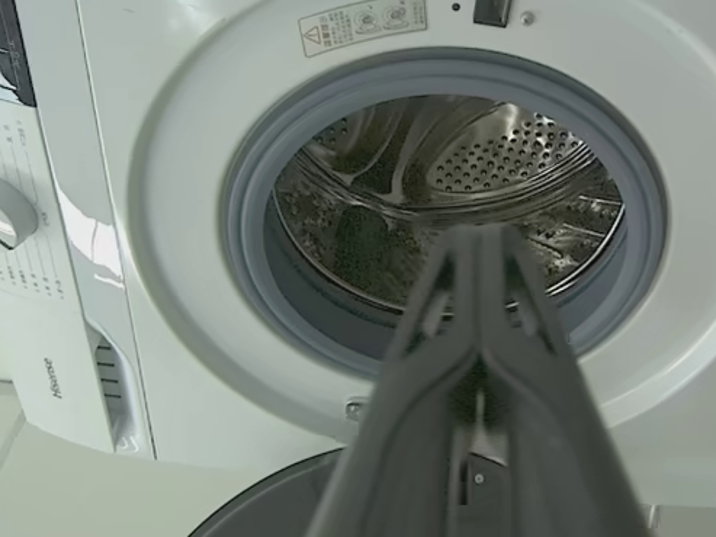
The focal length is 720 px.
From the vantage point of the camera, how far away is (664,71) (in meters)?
0.435

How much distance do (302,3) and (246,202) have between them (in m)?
0.163

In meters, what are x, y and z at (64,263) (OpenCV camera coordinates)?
(-0.224, -0.006, 0.595)

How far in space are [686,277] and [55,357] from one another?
0.540m

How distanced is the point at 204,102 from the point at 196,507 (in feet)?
3.831

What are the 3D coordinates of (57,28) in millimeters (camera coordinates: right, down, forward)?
(-182, -147, 456)

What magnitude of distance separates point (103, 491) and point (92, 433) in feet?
2.898

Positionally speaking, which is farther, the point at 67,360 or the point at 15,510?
the point at 15,510

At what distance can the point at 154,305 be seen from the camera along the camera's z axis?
0.606m

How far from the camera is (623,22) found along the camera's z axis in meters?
0.415

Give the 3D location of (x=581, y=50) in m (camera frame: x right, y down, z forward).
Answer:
(0.141, -0.140, 0.434)

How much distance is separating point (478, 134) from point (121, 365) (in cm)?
50.9

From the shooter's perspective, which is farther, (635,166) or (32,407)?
(32,407)

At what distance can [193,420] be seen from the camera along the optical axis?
2.308 ft

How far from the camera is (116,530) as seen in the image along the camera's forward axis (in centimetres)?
147.0

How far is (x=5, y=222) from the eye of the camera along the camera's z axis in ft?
1.831

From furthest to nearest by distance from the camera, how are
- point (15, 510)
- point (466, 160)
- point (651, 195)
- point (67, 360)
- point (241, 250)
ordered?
1. point (15, 510)
2. point (466, 160)
3. point (67, 360)
4. point (241, 250)
5. point (651, 195)

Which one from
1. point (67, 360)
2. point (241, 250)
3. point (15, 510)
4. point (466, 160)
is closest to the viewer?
point (241, 250)

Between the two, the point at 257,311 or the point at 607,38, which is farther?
the point at 257,311

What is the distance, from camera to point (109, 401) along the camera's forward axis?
697mm

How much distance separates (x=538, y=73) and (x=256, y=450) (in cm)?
46.0

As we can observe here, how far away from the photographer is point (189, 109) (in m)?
0.495

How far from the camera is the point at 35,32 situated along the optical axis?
0.462 metres
